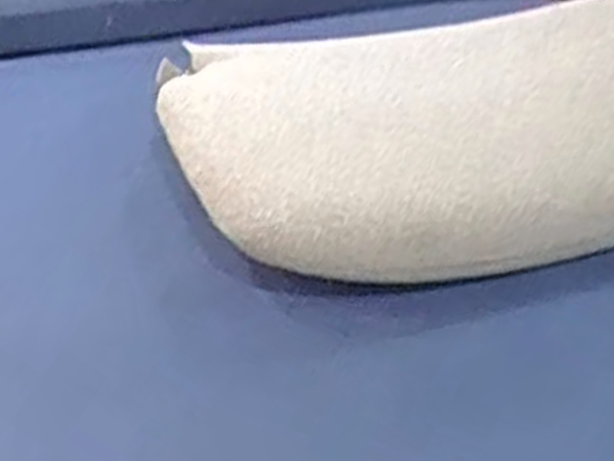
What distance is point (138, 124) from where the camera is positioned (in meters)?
0.777

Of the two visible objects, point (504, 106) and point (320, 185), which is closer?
point (320, 185)

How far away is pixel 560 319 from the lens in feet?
2.036

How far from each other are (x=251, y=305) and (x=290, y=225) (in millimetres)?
69

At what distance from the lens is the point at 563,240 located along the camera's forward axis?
63.9 centimetres

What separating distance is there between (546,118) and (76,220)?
0.320 m

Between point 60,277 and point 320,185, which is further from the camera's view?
point 60,277

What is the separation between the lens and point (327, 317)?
2.030 feet

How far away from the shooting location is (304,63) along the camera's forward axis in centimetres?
72.1

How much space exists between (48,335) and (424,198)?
245 mm

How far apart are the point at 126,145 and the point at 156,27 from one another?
16.0 centimetres

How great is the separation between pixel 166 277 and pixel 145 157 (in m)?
0.120

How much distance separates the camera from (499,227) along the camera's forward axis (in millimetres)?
608

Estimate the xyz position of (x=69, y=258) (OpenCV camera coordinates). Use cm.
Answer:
(-15.4, 1.8, 68.4)

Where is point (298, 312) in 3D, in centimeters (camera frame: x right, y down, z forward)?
(-0.5, 4.9, 62.4)

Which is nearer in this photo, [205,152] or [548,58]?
[205,152]

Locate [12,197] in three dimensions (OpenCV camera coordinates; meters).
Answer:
(-0.207, -0.023, 0.740)

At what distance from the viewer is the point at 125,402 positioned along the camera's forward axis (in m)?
0.605

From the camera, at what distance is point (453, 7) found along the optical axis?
93.9cm

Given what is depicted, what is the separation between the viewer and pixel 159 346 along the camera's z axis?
629 mm

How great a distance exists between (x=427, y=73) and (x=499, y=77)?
50 mm
